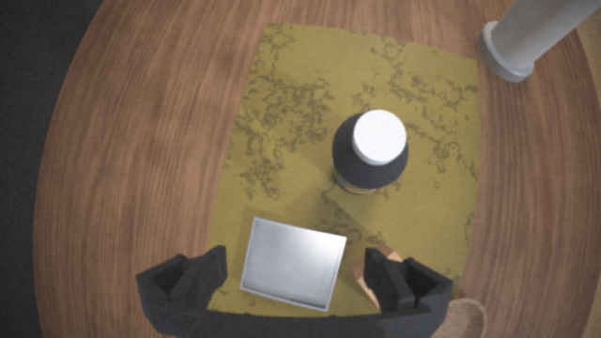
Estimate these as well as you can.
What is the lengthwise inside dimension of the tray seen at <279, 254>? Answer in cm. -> 8.5 centimeters
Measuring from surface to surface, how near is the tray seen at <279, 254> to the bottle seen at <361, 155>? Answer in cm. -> 4.2 centimeters
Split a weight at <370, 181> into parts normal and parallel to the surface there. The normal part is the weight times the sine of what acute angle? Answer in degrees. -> 33°
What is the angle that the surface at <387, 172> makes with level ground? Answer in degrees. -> 57°
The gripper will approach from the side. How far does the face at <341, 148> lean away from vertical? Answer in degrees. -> 33°
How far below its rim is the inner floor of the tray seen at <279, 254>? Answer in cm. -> 0.8 centimeters
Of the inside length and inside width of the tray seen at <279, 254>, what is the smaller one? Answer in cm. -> 7.2 centimeters
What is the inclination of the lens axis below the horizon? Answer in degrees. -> 79°
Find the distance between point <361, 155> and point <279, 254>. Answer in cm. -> 14.6 centimeters
